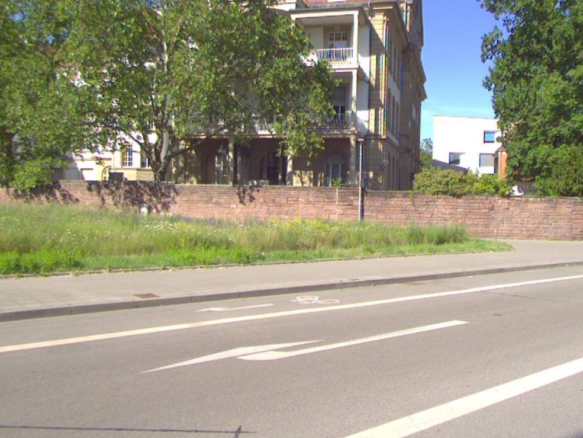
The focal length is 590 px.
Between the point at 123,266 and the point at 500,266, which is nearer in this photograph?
the point at 123,266

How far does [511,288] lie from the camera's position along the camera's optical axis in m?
12.0

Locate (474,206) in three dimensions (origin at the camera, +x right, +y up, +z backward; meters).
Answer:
(9.44, 0.63, -30.05)

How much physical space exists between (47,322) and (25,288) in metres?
2.05

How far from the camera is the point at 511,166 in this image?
55.6 meters

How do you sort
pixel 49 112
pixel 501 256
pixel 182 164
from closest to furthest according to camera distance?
pixel 501 256 → pixel 49 112 → pixel 182 164

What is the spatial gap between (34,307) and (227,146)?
34.9 meters

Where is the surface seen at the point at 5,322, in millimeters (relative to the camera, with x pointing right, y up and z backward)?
(-3873, -1337, -8033)

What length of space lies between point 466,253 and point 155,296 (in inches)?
479

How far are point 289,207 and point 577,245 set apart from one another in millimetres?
13727

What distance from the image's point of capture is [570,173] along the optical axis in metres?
32.3

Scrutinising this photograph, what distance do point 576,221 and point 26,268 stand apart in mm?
28892

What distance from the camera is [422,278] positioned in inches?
546

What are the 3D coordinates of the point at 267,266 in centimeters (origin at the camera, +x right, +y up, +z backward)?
(-55, -108, -1389)

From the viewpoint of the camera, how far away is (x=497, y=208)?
30254mm

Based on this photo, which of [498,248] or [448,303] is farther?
[498,248]

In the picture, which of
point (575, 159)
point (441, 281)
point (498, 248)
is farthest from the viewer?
point (575, 159)

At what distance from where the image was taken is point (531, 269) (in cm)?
1629

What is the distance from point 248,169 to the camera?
44246mm

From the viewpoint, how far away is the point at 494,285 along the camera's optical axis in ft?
41.6

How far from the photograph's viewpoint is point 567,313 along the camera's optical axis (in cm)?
907

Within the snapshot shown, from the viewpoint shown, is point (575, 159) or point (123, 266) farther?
point (575, 159)

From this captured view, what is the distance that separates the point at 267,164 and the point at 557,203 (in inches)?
834
